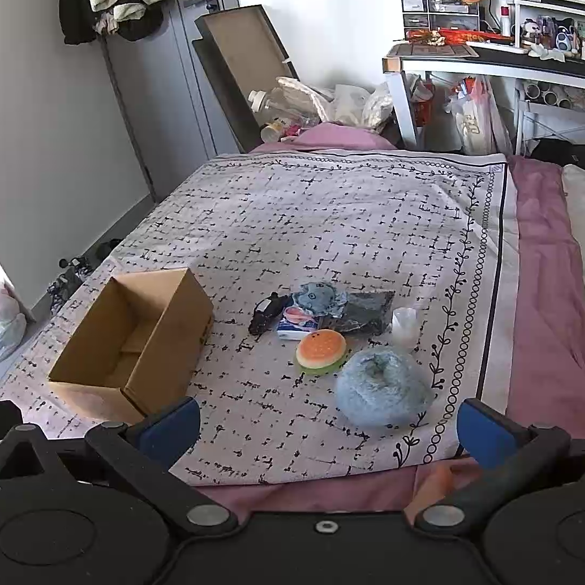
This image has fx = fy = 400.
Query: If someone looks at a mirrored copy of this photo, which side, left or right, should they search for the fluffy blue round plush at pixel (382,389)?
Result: left
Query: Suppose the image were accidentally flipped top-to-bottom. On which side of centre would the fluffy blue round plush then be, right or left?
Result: right
